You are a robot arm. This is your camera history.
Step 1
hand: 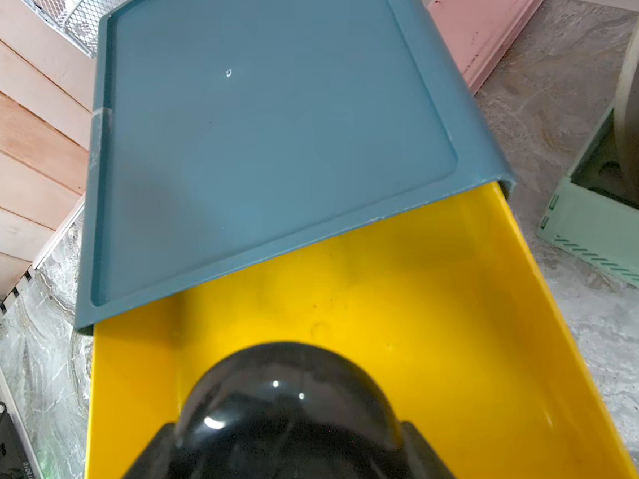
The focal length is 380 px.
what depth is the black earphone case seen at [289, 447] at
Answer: Close to 0.072 metres.
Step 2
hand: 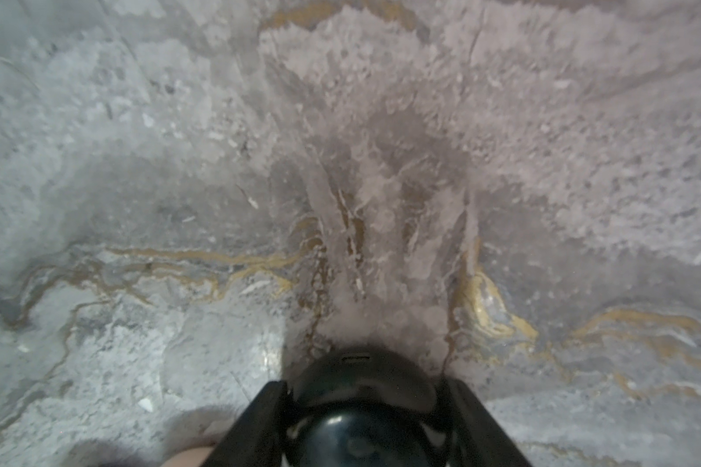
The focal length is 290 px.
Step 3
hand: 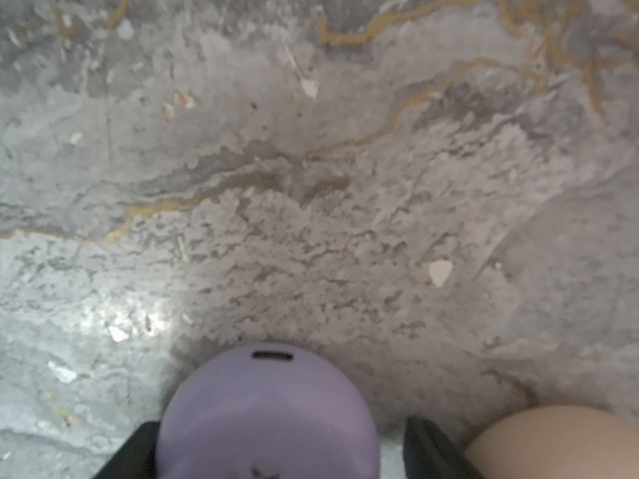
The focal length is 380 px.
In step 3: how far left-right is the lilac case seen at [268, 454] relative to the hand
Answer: 0.005 metres to the left or so.
